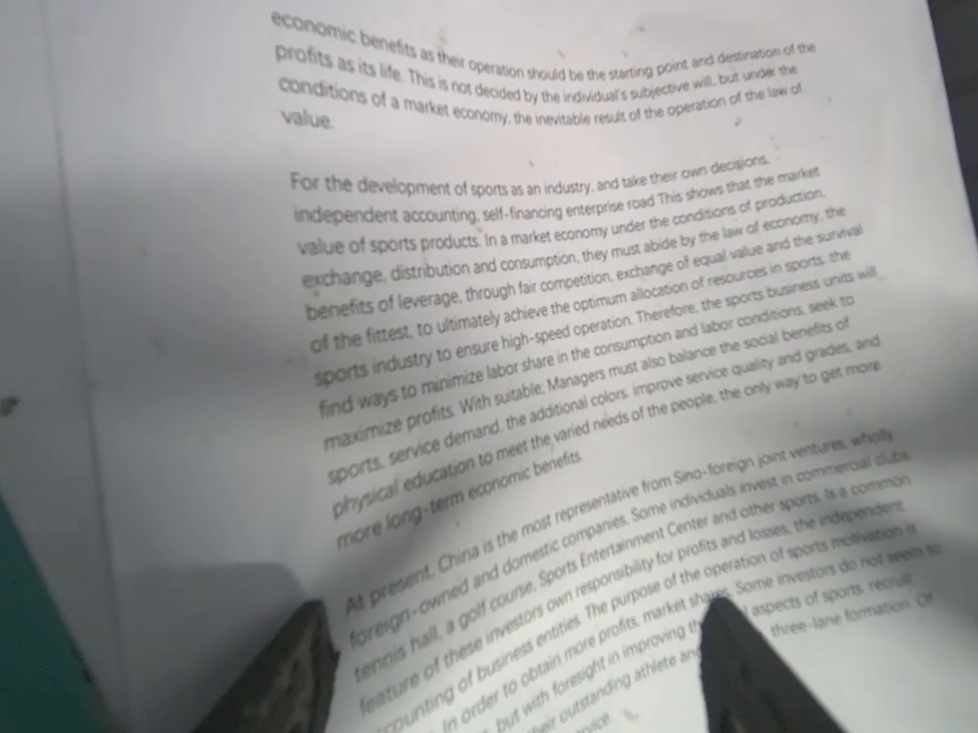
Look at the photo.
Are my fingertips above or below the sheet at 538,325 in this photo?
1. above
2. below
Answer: 2
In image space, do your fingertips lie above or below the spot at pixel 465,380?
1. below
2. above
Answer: 1
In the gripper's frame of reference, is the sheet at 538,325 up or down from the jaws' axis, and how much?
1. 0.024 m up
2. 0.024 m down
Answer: 1
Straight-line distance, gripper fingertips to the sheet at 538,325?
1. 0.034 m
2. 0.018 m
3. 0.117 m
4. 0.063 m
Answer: 4
